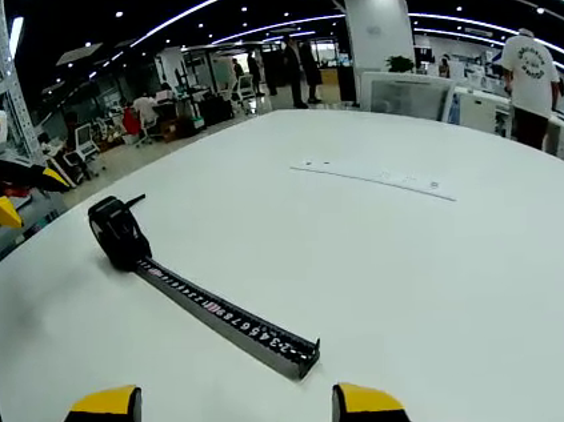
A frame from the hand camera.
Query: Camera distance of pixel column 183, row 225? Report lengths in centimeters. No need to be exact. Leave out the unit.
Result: 39
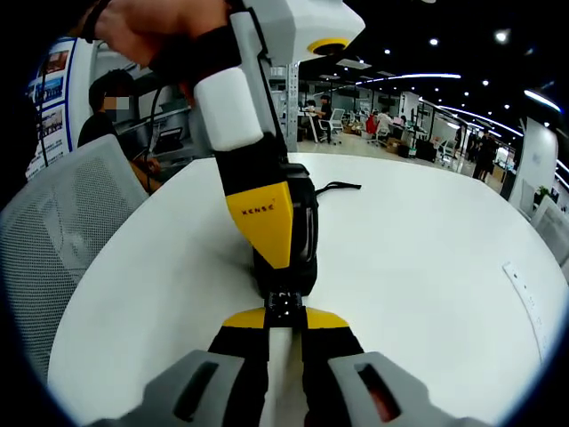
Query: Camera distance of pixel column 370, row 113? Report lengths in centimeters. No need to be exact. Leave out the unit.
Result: 467
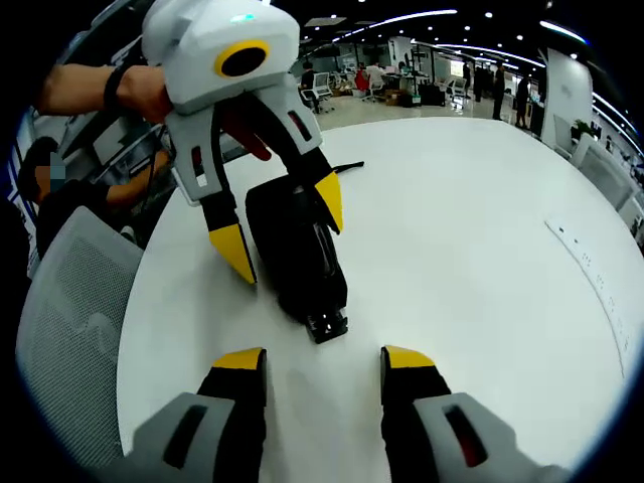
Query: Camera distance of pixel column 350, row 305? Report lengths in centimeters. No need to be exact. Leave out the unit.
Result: 16
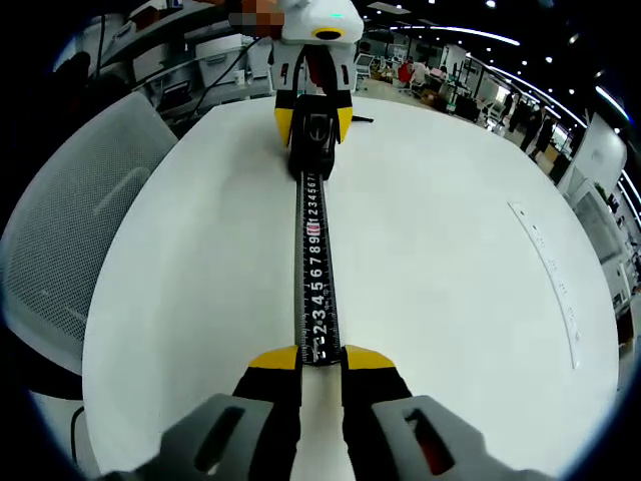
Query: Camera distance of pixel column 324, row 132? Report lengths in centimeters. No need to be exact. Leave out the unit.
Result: 19
